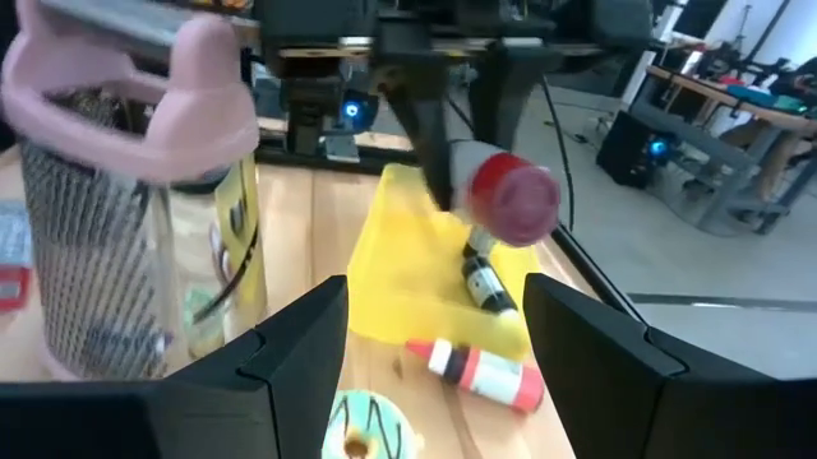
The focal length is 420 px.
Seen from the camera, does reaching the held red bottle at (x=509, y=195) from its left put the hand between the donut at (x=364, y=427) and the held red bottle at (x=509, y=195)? Yes.
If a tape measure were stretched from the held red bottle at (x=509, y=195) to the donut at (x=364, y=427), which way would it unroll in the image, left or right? Left.
